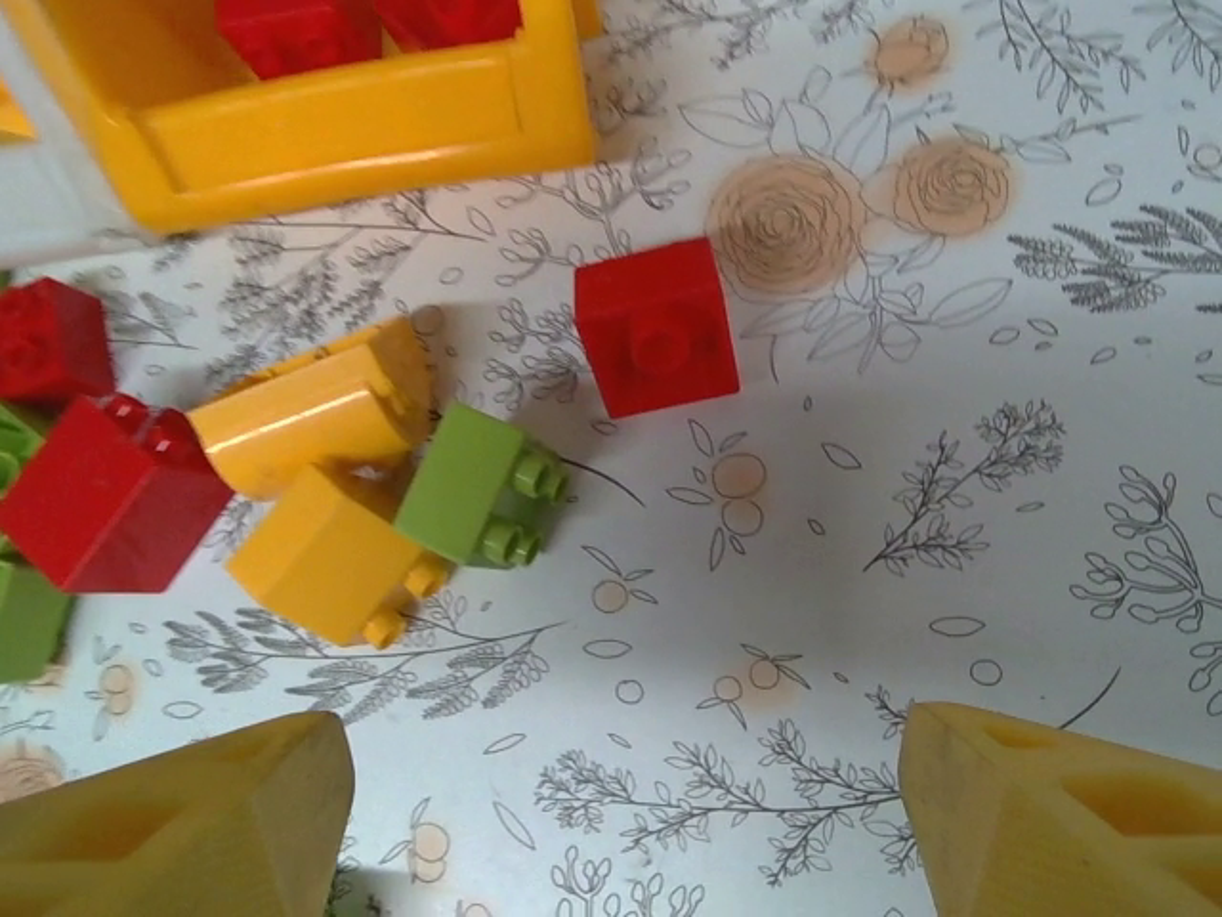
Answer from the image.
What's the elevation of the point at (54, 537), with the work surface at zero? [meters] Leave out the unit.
0.031
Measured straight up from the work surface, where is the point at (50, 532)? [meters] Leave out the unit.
0.031
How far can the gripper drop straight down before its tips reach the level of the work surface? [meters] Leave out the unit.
0.084
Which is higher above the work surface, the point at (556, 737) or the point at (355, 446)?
point at (355, 446)
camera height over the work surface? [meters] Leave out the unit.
0.181
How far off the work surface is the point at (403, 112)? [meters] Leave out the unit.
0.040
